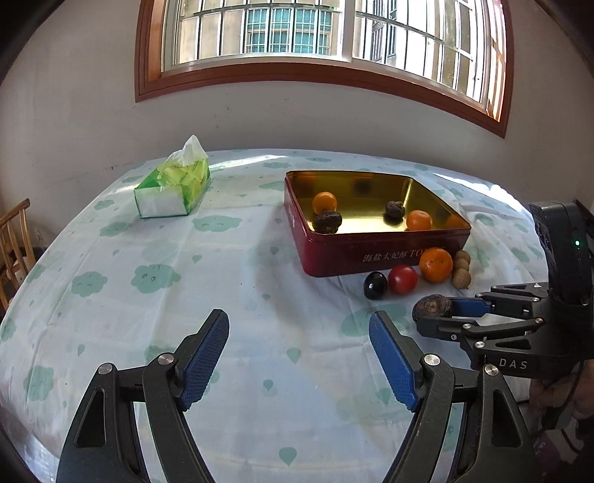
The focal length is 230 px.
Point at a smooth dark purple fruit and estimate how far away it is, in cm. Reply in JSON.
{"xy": [376, 282], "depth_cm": 20.4}
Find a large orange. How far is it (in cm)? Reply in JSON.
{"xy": [436, 263], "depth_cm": 21.7}
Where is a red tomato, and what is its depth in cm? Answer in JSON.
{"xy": [403, 277], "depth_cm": 20.6}
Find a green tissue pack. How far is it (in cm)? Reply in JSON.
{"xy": [174, 187], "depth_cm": 28.7}
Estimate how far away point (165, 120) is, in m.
0.609
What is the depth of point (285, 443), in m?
0.109
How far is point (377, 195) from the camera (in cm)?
38.7
